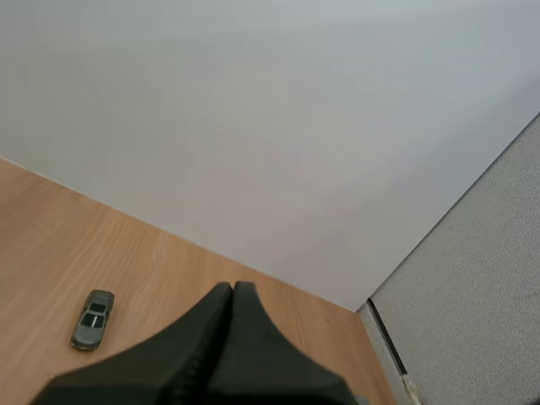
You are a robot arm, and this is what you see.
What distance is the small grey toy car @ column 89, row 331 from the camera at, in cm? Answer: 30.6
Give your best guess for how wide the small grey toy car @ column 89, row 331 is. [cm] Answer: 2.5
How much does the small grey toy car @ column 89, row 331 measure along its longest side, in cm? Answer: 6.0
